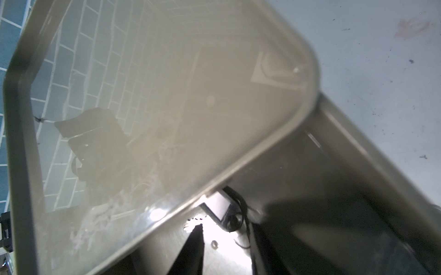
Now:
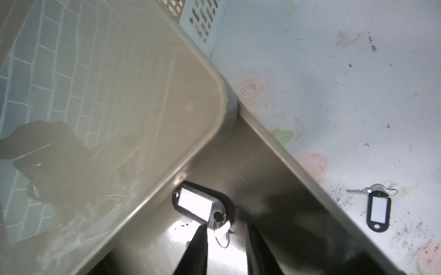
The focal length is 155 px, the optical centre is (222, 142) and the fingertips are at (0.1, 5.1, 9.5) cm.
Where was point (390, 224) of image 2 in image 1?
out of view
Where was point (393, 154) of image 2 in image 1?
out of view
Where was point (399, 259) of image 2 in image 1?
out of view
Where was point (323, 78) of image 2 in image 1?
[373, 74]
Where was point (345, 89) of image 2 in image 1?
[401, 89]
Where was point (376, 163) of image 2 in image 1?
[434, 181]
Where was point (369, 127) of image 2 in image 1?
[429, 136]
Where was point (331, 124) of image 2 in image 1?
[378, 129]
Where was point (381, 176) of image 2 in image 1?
[439, 196]
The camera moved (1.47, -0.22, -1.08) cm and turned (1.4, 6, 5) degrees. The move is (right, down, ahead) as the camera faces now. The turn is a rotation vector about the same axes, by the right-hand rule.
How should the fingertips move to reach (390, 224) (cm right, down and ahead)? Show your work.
In image 1: out of view, so can't triangulate
Depth by eye ≈ 19.5 cm
Right of the camera ≈ 21.2 cm
Down from the camera ≈ 9.6 cm
From the fingertips = (right, down, depth) - fingertips = (21.2, 9.6, 19.5) - (0.1, 5.1, 9.5) = (21.1, 4.5, 10.0) cm
Is that point where the fingertips would close? no
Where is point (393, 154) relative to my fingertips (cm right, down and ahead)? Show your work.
In image 1: out of view, so can't triangulate
Depth by eye ≈ 19.8 cm
Right of the camera = (x - centre x) · depth / focal length = (393 - 222) · 19.8 / 155 = 21.8 cm
Down from the camera = (y - centre y) · depth / focal length = (154 - 142) · 19.8 / 155 = 1.5 cm
From the fingertips = (right, down, depth) - fingertips = (21.8, 1.5, 19.8) - (0.1, 5.1, 9.5) = (21.7, -3.6, 10.3) cm
Is that point where the fingertips would close? no
